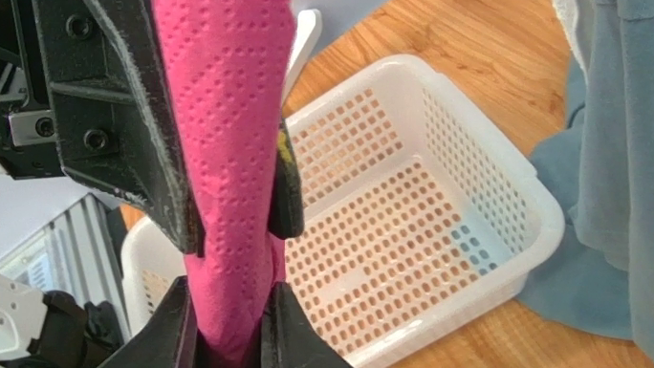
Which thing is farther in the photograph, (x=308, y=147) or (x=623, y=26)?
(x=308, y=147)

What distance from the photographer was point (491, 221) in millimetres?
560

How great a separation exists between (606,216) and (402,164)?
10.97 inches

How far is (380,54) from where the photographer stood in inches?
30.74

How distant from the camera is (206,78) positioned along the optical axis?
0.277ft

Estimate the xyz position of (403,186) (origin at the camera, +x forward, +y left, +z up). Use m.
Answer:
(0.643, -0.075, -0.004)

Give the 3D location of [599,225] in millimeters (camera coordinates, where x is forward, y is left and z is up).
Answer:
(406, -164, -26)

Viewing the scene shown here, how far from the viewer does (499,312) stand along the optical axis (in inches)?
21.04

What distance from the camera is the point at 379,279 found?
1.940 ft

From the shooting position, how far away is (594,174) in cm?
37.2

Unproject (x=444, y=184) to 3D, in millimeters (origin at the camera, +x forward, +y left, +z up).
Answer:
(622, -110, -2)

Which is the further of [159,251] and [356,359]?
[159,251]

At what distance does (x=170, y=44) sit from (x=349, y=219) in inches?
22.25

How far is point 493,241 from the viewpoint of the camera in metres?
0.562

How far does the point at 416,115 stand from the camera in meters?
0.614

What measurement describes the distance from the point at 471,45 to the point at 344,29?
0.699 ft

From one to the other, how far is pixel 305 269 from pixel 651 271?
0.369 meters

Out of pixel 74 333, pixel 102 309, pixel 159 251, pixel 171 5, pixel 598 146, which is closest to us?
pixel 171 5

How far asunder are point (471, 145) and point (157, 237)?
1.054 ft

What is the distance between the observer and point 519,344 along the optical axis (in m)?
0.513

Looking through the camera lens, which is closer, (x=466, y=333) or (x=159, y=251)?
(x=466, y=333)

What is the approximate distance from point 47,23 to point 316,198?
506 mm

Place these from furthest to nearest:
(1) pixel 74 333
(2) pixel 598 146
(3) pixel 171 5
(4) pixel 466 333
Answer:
(1) pixel 74 333
(4) pixel 466 333
(2) pixel 598 146
(3) pixel 171 5
